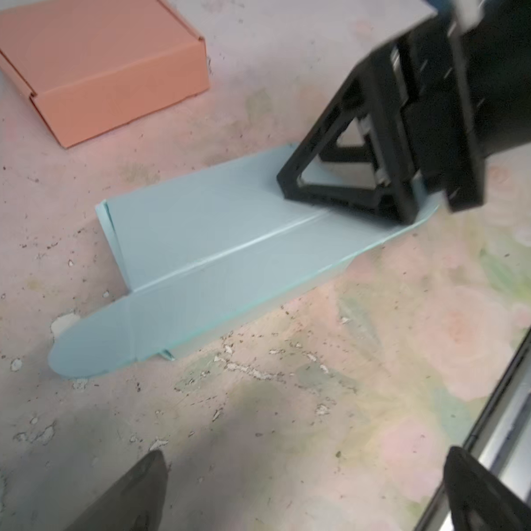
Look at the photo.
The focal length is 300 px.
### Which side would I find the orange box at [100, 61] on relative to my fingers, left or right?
Left

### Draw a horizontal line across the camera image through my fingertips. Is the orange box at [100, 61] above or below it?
Above

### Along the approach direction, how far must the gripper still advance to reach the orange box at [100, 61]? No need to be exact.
24 centimetres

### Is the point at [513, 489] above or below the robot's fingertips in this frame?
Below

